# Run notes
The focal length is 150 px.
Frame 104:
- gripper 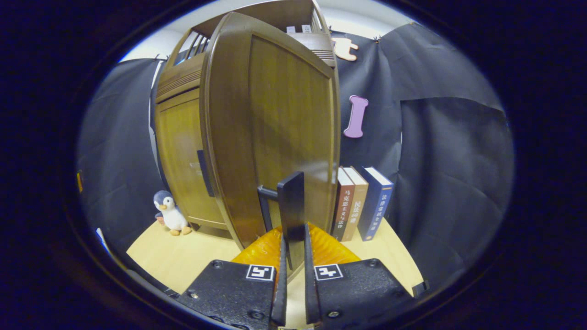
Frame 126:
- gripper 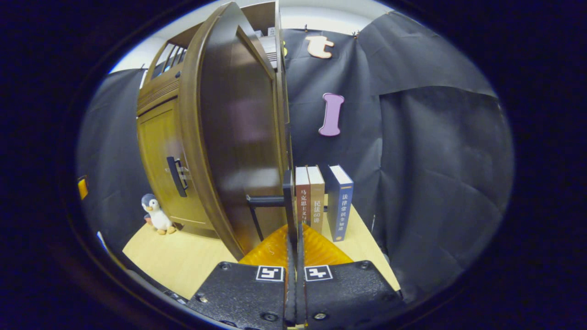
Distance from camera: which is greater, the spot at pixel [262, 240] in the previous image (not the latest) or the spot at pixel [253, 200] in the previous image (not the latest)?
The spot at pixel [253, 200] in the previous image (not the latest).
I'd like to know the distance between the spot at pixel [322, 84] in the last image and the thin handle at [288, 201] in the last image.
36.4 inches.
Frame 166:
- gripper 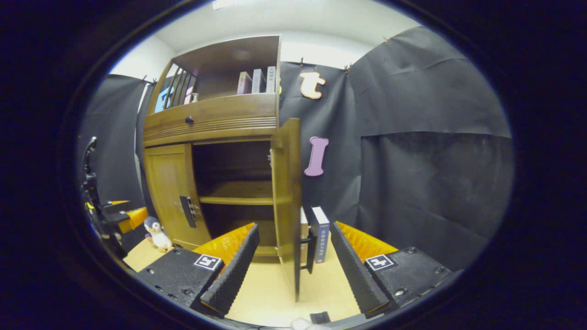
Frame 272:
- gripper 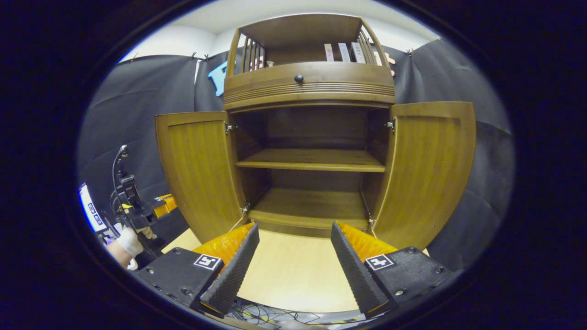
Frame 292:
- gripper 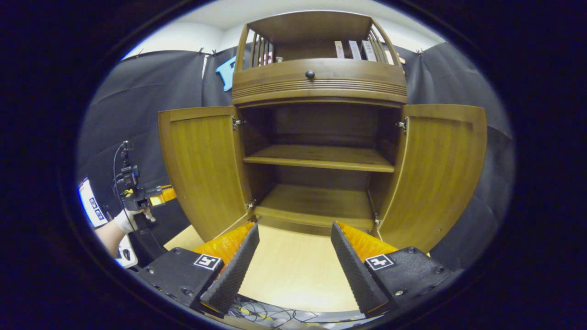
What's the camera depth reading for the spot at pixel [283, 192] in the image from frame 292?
33.1 inches.
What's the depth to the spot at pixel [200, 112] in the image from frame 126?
2.9 inches.
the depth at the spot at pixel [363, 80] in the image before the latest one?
12.5 inches.
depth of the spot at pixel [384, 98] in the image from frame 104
29.3 inches.
